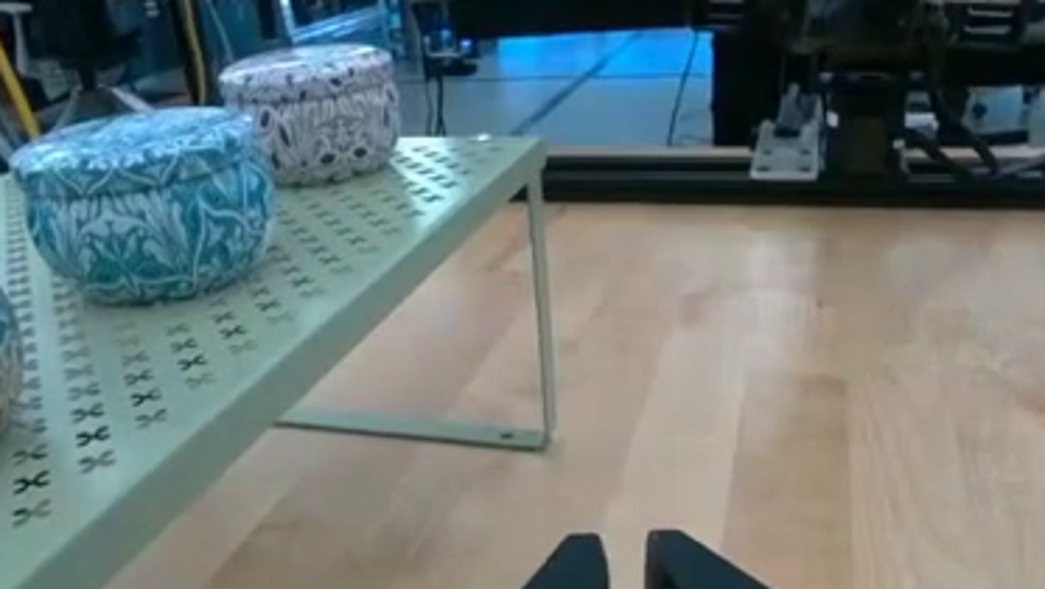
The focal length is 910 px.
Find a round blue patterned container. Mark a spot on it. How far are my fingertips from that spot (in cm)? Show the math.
Where the fingertips would meet: pixel (615, 563), depth ≈ 11.0 cm
Round blue patterned container: pixel (147, 186), depth ≈ 21.2 cm
Forward = object depth - fingertip depth = 21.2 - 11.0 = 10.2 cm
Right of the fingertips ≈ -10.0 cm
Down from the fingertips ≈ -7.0 cm
Straight-line distance = √(forward² + right² + down²) = √(10.2² + (-10.0)² + (-7.0)²) = 15.9 cm
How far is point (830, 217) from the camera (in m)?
0.660
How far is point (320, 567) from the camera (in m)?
0.347
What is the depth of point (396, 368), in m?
0.494
